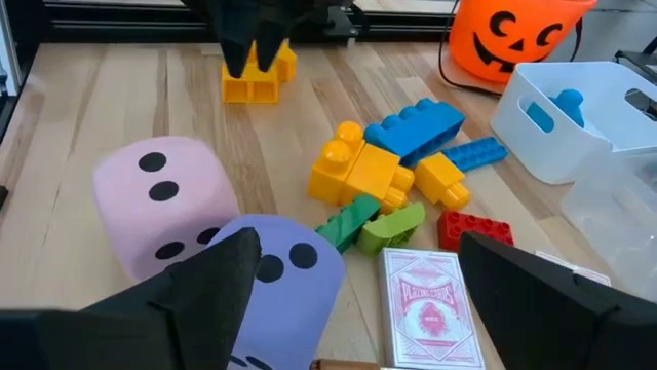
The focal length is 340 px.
[request] How far away from the fingertips is the purple die at x=282, y=271, in cm?
[reply] 9
[request] teleop check: sideways distance from claw to the pink-and-white card pack at x=431, y=302, in cm? Count right as positive.
[reply] 7
[request] What's the approach-axis offset to the pink-and-white card pack at x=431, y=302 from the fingertips, in cm?
[reply] 11
